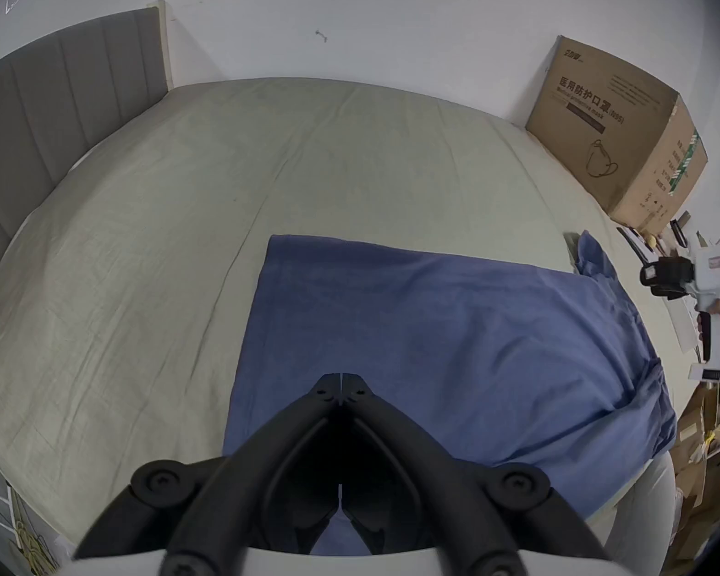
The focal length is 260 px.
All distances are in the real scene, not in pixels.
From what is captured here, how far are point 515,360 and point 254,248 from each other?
0.295 metres

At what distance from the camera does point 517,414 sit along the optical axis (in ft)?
0.660

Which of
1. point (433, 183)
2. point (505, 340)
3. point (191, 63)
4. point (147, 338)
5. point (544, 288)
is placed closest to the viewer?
point (147, 338)

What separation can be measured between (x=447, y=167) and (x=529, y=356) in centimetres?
34.6

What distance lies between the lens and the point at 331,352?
0.682 ft

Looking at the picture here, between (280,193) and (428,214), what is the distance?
0.198 m

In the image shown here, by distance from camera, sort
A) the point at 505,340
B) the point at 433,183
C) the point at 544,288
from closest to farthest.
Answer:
the point at 505,340
the point at 544,288
the point at 433,183

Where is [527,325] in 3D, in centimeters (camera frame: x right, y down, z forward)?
(19.2, 4.6, 25.9)

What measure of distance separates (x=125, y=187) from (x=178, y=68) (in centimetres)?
77.5

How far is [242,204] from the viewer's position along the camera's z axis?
0.289 metres

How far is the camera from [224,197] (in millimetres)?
293

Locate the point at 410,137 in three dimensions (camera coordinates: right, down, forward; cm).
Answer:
(11.1, -31.1, 47.7)

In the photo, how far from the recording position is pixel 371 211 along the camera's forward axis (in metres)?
0.317

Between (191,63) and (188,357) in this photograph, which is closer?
(188,357)

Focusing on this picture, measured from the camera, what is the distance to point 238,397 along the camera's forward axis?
0.574 ft

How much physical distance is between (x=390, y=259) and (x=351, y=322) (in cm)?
9.0

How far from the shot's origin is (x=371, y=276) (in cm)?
26.0

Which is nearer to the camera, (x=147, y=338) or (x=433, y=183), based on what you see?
(x=147, y=338)

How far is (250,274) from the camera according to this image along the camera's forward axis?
238 mm

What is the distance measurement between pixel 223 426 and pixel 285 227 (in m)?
0.212

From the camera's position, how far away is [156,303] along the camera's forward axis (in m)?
0.200

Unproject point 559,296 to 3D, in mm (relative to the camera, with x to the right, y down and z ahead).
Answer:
(278, 18, 296)

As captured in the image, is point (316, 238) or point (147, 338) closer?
point (147, 338)
